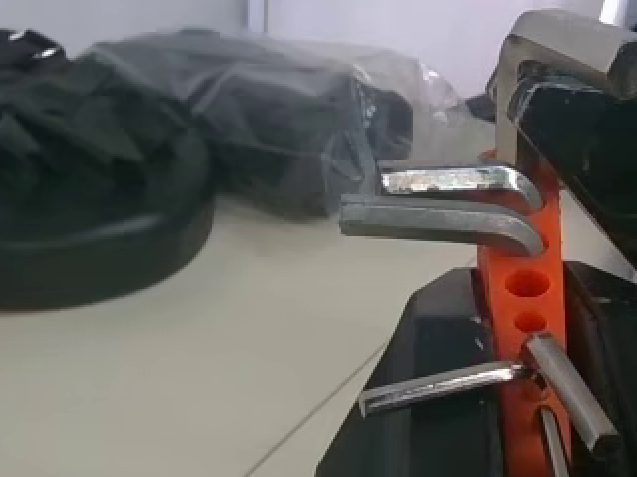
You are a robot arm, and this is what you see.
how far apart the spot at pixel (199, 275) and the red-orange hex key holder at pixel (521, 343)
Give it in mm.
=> 399
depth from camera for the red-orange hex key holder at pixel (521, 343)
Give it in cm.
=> 7.5
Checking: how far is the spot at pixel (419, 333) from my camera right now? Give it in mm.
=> 74
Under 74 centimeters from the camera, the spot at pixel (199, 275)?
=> Yes.
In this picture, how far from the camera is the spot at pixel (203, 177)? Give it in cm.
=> 48.1
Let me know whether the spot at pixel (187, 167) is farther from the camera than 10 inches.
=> Yes.
